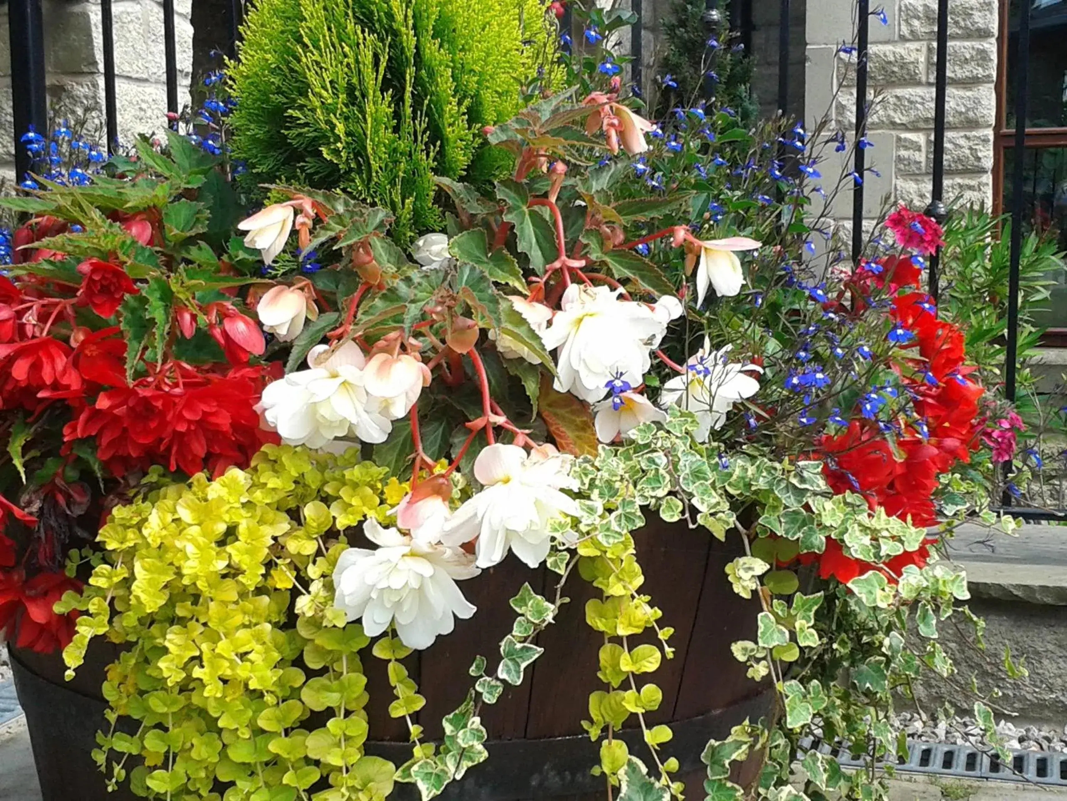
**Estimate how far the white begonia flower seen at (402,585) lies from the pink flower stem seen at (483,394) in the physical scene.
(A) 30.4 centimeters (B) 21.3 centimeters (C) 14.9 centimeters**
(C)

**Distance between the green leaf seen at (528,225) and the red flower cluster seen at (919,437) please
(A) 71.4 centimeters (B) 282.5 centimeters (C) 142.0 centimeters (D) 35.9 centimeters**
(D)

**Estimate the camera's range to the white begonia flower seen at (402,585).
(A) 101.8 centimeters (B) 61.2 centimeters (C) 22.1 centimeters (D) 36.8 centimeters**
(A)

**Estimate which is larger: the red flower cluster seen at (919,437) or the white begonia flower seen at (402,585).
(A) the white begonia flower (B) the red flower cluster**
(B)

